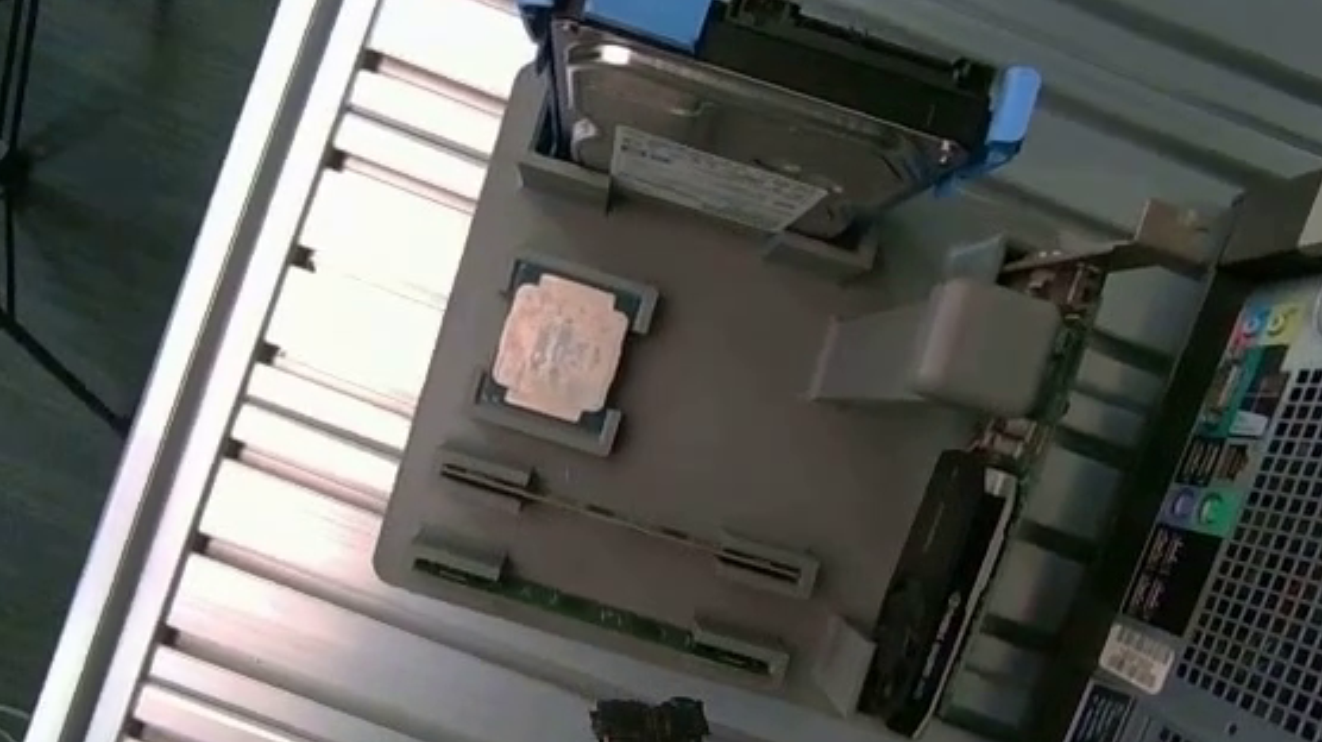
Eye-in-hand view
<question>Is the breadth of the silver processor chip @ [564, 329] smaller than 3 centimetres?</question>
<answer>Nope</answer>
